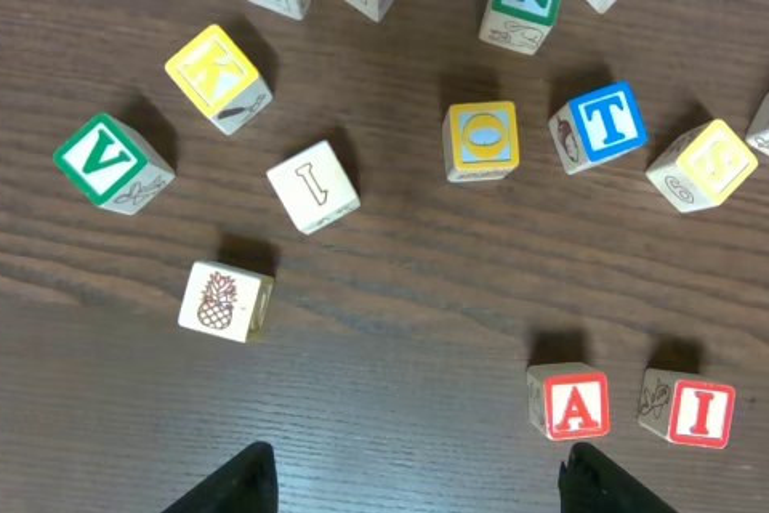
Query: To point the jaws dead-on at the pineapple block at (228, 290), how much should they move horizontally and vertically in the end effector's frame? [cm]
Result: You'd move 8.1 centimeters left and 2.8 centimeters down.
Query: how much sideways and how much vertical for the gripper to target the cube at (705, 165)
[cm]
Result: Roughly 13.4 centimeters right and 1.8 centimeters up.
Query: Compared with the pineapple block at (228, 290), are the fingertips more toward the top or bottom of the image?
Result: The fingertips are nearer the bottom of the image than the pineapple block at (228, 290).
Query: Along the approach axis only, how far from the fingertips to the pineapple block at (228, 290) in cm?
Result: Looks like 13.2 centimeters.
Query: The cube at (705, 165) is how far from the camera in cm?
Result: 23.8 centimeters, roughly.
